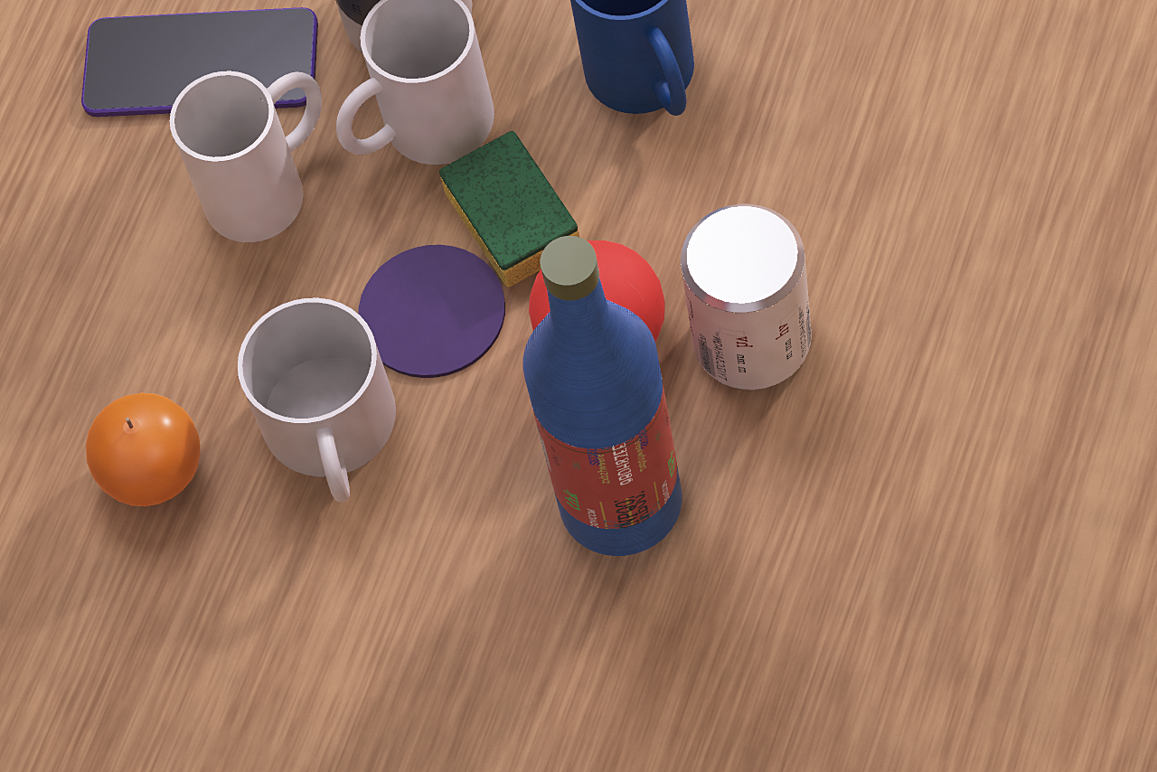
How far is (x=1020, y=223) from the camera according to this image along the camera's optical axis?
79.25 inches

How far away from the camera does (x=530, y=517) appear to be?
1956mm

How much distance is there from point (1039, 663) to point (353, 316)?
1.515 feet

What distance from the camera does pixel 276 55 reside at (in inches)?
83.42

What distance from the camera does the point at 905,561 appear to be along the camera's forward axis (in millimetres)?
1917

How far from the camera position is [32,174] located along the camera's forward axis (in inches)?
82.93

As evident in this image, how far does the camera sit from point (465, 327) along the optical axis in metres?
2.02

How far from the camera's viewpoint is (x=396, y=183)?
6.805 ft

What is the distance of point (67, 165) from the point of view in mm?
2106

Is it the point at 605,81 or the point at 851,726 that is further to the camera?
the point at 605,81

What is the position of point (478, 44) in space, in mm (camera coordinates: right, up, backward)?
(-63, 217, -2025)

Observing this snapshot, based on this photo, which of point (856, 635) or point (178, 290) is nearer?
point (856, 635)

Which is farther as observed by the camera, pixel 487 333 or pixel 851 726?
pixel 487 333

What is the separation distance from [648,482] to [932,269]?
0.863 feet

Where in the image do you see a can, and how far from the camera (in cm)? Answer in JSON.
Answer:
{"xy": [747, 296], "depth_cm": 188.5}

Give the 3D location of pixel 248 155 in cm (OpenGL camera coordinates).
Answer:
(-20.5, 14.3, -197.8)

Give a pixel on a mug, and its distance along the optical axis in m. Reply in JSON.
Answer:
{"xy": [635, 52], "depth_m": 2.015}

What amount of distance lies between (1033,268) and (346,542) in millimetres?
461

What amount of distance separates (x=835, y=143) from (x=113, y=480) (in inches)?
20.04
